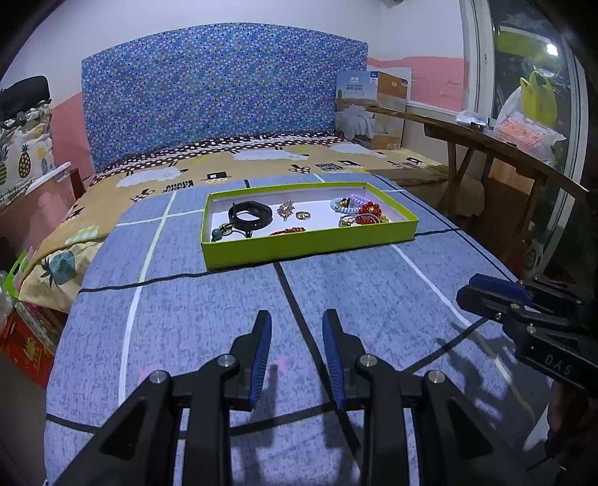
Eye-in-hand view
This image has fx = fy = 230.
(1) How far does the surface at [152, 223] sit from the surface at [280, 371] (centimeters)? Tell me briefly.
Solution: ~31.6 cm
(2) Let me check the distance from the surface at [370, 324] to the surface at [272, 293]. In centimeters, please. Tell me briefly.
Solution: Estimated: 9.4 cm.
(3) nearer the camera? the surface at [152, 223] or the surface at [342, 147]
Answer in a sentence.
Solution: That's the surface at [152, 223].
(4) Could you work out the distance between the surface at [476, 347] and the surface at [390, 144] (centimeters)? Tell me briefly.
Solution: Roughly 143.9 cm.
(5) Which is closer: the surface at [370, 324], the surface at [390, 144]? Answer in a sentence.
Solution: It looks like the surface at [370, 324] is nearer.
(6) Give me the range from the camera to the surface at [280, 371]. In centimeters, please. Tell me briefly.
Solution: 14.9 cm.
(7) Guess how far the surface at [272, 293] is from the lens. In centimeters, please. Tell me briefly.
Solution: Roughly 21.4 cm from the viewpoint.
